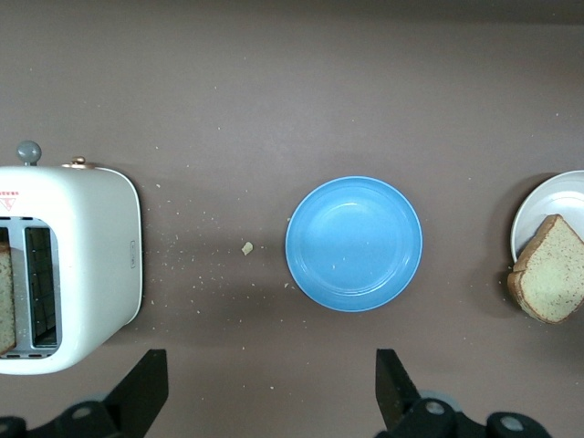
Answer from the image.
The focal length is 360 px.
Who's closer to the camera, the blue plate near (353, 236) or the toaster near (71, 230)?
The toaster

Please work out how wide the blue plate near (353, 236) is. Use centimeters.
19.8 cm

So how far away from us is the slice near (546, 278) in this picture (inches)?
19.6 in

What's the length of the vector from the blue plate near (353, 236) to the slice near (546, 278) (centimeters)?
27.8 cm

